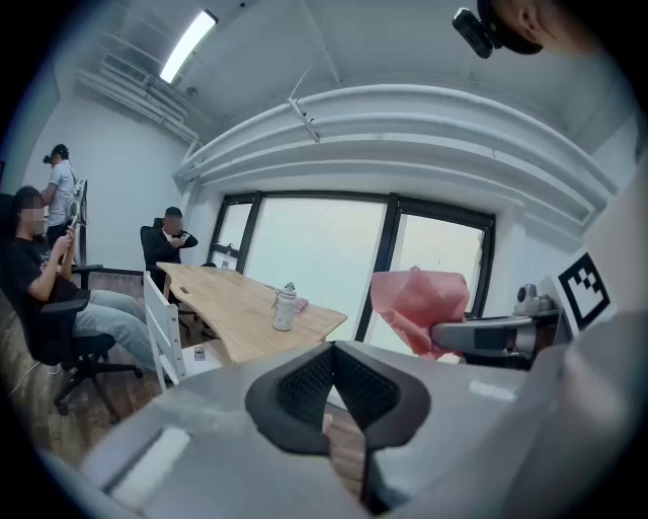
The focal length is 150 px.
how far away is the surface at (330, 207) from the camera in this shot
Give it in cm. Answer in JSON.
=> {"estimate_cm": 150.9}
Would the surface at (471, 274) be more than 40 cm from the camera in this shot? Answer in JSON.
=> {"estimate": true}
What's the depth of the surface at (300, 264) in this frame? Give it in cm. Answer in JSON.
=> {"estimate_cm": 157.9}
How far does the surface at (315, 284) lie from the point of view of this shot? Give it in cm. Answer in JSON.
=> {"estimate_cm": 149.1}
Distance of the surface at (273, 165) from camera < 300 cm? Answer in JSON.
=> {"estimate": true}
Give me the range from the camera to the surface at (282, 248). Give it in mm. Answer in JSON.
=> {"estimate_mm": 1684}
